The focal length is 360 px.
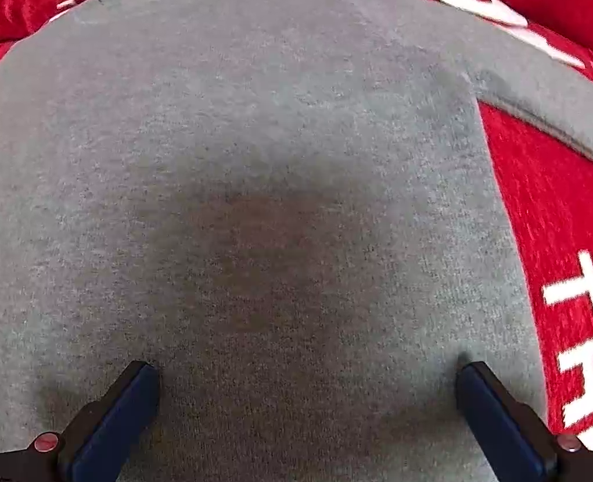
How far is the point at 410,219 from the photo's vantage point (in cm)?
13.0

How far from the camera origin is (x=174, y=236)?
12.7 centimetres

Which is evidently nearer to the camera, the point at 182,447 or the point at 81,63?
the point at 182,447

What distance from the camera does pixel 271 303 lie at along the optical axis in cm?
11.6

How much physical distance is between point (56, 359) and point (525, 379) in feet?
0.567

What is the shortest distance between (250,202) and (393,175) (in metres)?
0.057

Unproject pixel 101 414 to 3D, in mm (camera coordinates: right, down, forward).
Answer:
(-50, 43, 74)

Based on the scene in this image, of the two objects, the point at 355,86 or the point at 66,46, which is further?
the point at 66,46

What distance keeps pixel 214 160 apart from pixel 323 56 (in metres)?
0.093

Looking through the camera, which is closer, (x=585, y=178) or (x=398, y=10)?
(x=585, y=178)

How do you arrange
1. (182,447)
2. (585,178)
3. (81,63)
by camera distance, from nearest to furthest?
(182,447), (585,178), (81,63)

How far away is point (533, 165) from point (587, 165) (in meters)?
0.052

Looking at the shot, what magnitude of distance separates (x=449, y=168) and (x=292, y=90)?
0.081m

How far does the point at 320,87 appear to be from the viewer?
0.162m

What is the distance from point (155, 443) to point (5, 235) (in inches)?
4.73

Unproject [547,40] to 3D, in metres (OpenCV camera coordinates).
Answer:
(0.268, -0.224, 0.271)

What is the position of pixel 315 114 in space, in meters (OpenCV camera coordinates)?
(0.008, -0.057, 0.154)

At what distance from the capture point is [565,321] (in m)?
0.117

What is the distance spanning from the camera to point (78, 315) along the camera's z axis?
0.114 meters

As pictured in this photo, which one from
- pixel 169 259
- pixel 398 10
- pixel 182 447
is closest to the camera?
pixel 182 447

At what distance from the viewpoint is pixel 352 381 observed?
105 mm

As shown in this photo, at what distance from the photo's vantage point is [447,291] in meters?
0.117

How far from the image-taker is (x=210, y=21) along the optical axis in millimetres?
213
